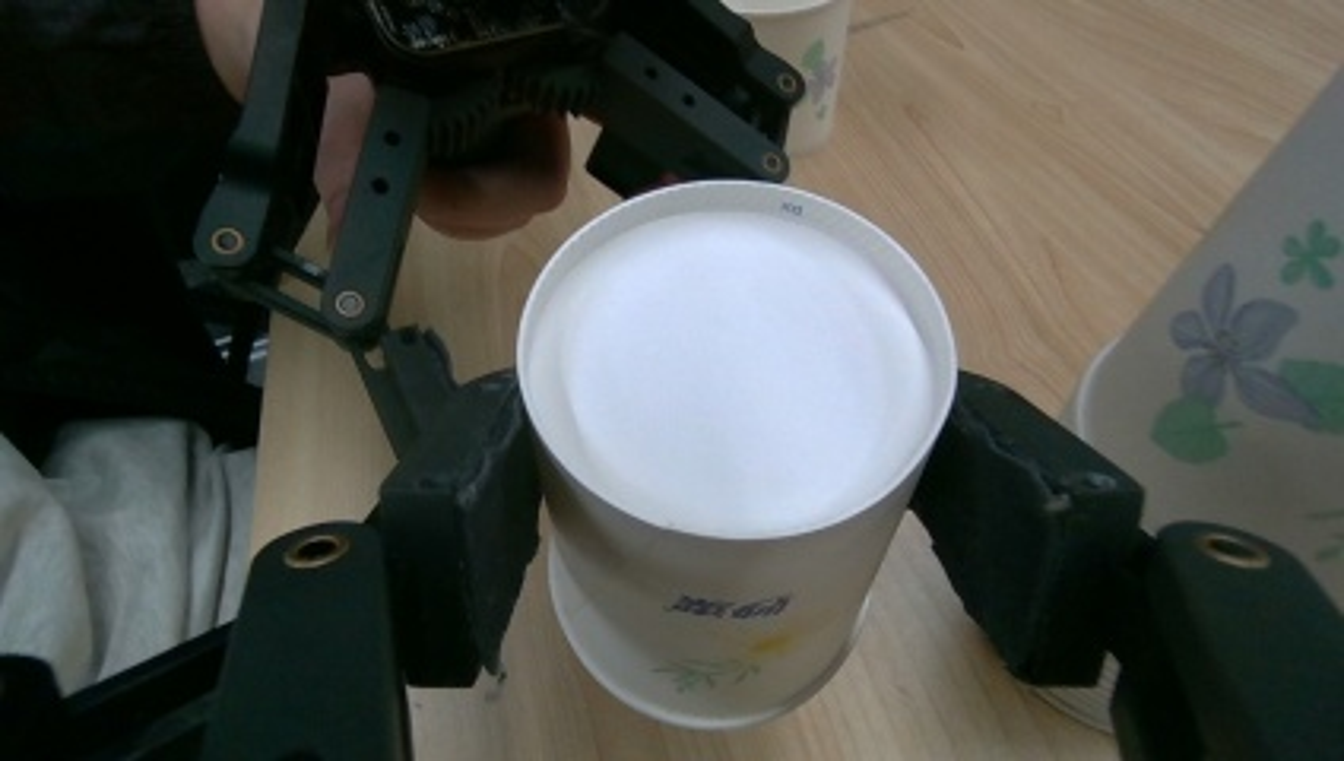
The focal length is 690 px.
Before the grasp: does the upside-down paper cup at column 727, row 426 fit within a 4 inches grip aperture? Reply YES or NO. YES
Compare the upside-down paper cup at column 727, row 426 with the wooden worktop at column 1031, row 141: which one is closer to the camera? The upside-down paper cup is the nearer one.
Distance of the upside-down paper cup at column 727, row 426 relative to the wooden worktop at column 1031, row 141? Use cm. I get 32.9 centimetres.
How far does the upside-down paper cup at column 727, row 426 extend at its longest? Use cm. Maybe 8.5 centimetres.
